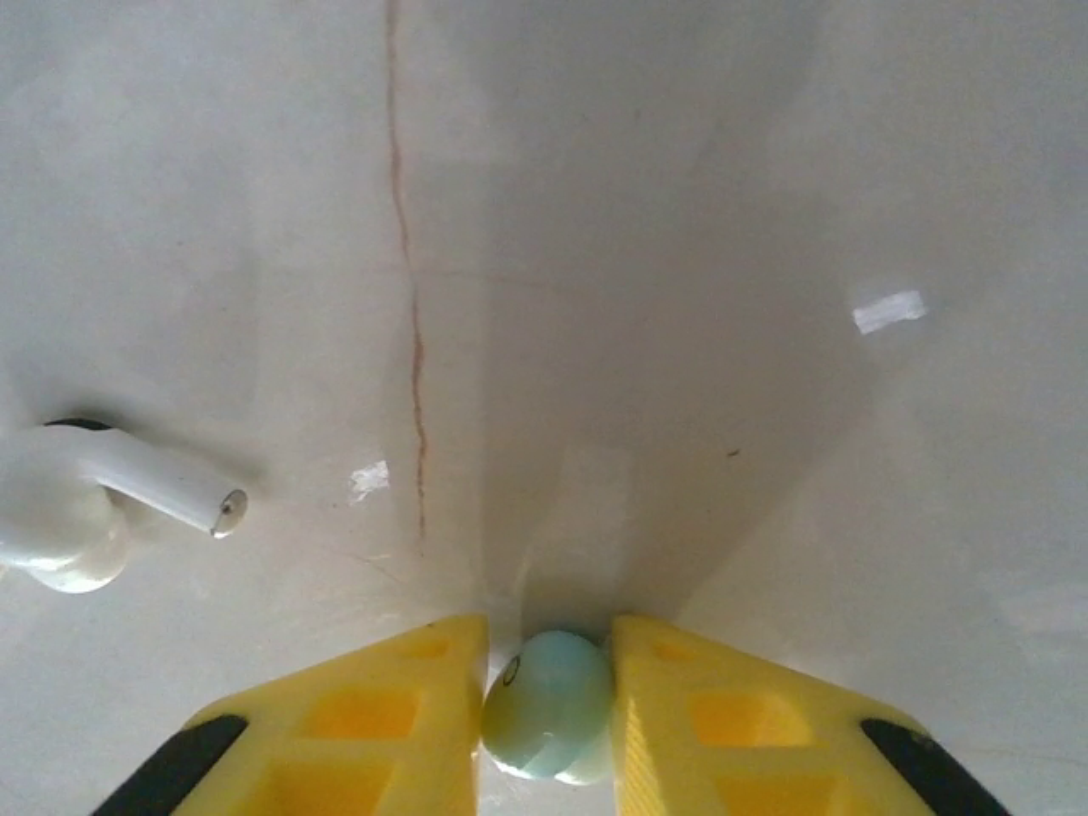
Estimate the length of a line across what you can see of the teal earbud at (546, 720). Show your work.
Physical size ≈ 1.8 cm
Endpoints: (545, 778), (550, 630)
Size in pixels = √((550 - 545)² + (778 - 630)²) = 148 px
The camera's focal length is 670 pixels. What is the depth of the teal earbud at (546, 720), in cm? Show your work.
Distance from the camera = focal length · physical size / size in pixels = 670 · 1.8 / 148 = 8.1 cm
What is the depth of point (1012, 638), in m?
0.083
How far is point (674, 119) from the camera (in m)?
0.056
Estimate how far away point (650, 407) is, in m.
0.071
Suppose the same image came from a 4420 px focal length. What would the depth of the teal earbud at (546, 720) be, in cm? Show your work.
Distance from the camera = focal length · physical size / size in pixels = 4420 · 1.8 / 148 = 53.8 cm
